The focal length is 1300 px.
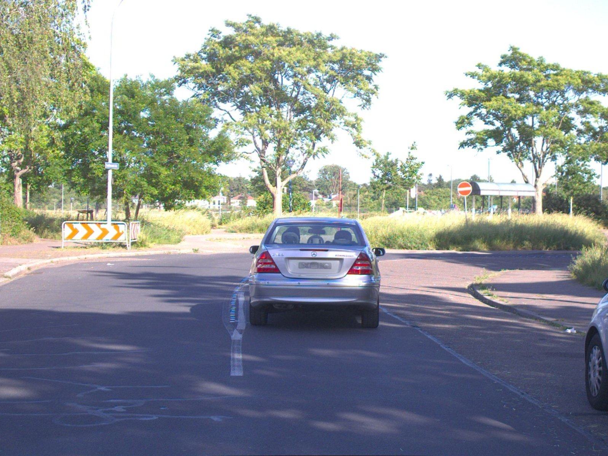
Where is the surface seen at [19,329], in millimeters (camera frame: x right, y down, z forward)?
(-3592, 1274, 16493)

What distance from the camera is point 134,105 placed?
163ft

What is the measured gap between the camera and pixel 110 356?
13.5 metres

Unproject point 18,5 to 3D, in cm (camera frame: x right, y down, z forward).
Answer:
(-916, -711, 4184)

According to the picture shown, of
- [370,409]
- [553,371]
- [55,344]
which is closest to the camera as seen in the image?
[370,409]

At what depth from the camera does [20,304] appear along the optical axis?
20.6 meters

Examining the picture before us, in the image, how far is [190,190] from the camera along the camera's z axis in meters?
51.4

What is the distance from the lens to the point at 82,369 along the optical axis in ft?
41.0

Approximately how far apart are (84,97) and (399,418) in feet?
129

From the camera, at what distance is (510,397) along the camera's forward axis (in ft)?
35.7

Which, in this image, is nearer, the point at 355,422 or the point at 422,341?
the point at 355,422

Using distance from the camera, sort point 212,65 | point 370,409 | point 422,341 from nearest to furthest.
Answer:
point 370,409
point 422,341
point 212,65

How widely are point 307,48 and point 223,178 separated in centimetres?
2331

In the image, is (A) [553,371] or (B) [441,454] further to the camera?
(A) [553,371]

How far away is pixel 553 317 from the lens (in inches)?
755

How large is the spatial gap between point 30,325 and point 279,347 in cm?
418

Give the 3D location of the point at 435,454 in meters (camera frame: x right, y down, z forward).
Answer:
(0.83, 1.42, 8.25)

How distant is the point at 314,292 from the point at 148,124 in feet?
115

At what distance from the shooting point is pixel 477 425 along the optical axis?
938 centimetres

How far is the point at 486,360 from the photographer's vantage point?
538 inches

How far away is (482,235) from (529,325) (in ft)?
116

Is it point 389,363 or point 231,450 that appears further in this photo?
point 389,363

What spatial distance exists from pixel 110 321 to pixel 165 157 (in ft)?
111
